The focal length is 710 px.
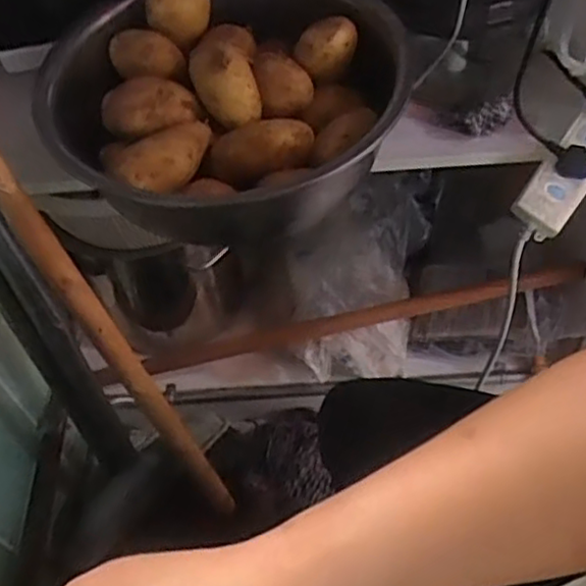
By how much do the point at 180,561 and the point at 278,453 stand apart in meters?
0.821

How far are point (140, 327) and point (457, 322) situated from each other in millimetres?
528

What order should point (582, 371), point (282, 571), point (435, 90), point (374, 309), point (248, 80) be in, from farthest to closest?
point (374, 309) → point (435, 90) → point (248, 80) → point (582, 371) → point (282, 571)

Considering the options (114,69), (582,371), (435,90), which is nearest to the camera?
(582,371)

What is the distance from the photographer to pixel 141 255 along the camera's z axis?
1.038 metres

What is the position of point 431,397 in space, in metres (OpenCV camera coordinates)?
(0.129, 0.098, 0.653)

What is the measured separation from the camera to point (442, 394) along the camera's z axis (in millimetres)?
651

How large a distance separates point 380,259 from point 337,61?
38.4 cm

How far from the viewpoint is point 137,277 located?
1.100 meters

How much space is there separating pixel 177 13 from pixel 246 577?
0.638 m

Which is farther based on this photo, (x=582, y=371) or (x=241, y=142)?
(x=241, y=142)

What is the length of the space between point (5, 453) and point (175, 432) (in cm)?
19.2

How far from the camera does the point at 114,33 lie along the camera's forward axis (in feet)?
2.513

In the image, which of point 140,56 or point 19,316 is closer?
point 19,316

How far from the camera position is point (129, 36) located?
2.492 feet

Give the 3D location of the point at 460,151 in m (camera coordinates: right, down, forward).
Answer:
(0.186, -0.157, 0.785)

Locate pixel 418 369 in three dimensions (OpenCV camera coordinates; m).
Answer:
(0.209, 0.128, 1.170)

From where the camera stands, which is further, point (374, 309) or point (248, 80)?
point (374, 309)

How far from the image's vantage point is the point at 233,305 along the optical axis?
48.46 inches

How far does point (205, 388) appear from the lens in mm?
1206

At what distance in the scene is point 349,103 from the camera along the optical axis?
0.760 metres

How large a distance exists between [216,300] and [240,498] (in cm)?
35.7

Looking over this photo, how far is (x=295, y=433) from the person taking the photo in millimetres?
1147
